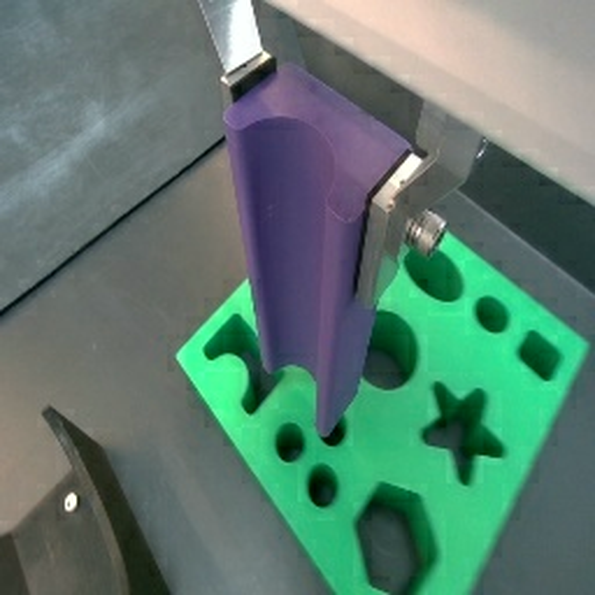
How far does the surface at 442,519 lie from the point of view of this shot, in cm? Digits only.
23.3

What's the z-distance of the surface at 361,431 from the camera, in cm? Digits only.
26.0

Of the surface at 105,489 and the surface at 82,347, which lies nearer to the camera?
surface at 105,489

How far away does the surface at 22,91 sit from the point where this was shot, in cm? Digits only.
37.8

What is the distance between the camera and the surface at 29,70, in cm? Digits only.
38.1

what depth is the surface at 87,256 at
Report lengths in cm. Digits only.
40.6

